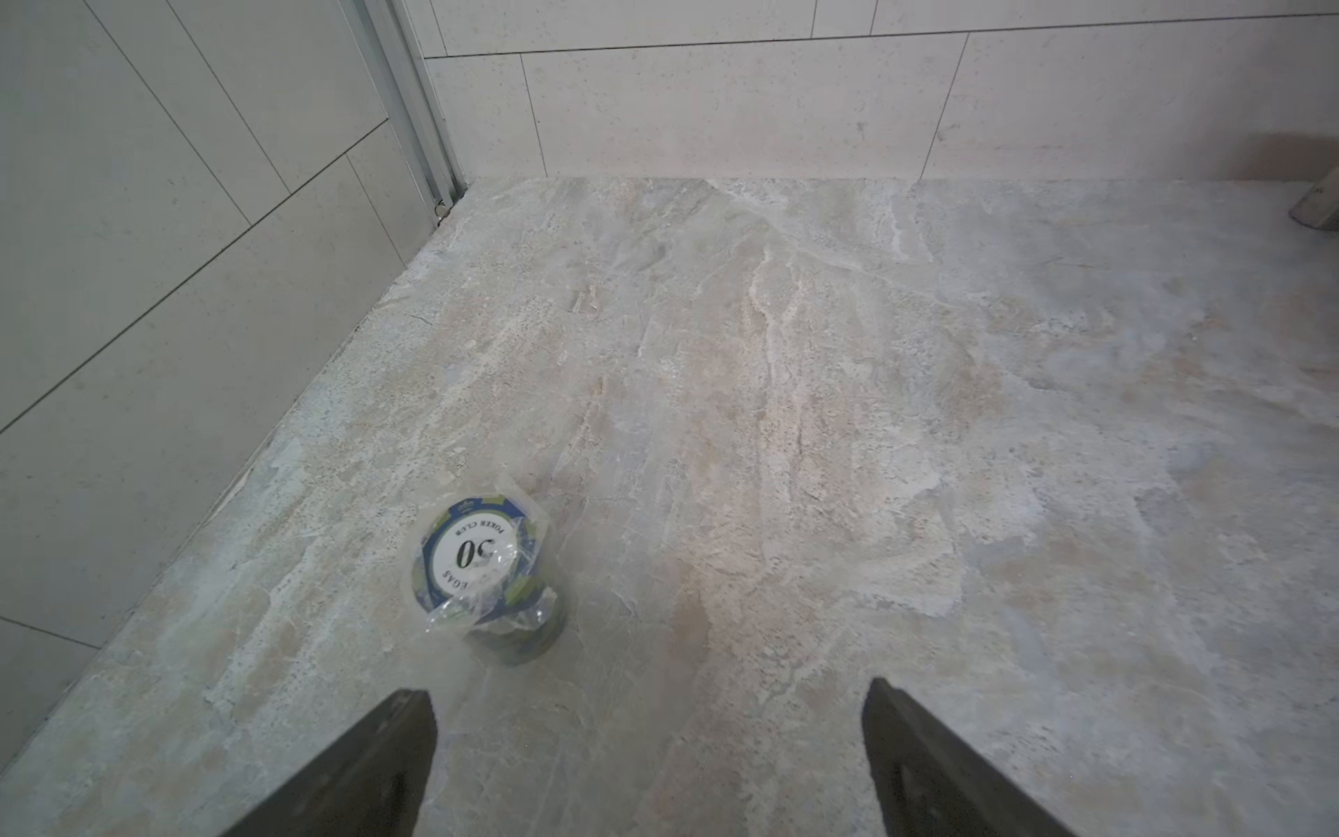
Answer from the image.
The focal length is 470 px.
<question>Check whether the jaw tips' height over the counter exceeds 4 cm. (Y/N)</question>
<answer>Y.</answer>
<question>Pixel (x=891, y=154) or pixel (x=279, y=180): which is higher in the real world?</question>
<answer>Pixel (x=279, y=180) is higher.</answer>
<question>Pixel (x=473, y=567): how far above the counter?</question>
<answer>It's 4.3 cm up.</answer>
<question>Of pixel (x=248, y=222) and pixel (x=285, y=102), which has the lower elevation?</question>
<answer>It's pixel (x=248, y=222).</answer>
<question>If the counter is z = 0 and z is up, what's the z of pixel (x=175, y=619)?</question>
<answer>It's 0.0 cm up.</answer>
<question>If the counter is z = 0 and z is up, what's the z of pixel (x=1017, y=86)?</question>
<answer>It's 3.8 cm up.</answer>
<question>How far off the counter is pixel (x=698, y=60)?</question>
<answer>Its height is 5.9 cm.</answer>
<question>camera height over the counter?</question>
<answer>It's 16.9 cm up.</answer>
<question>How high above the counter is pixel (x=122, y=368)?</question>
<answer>It's 3.9 cm up.</answer>
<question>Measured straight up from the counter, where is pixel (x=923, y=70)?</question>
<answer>It's 4.8 cm up.</answer>
